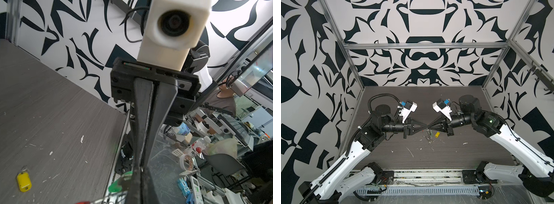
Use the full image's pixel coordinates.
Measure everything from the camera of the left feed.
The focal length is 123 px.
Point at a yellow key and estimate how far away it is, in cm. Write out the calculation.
Position in the image: (24, 181)
Edges: (20, 171), (26, 191)
Span in the image = √((26 − 20)² + (191 − 171)²) = 21 px
True span ≈ 5.2 cm
Depth = focal length × true span ÷ span in the image = 123 × 5.2 ÷ 21 = 30.5 cm
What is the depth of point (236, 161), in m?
1.187
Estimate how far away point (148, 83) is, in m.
0.121
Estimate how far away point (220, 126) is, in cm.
72.5
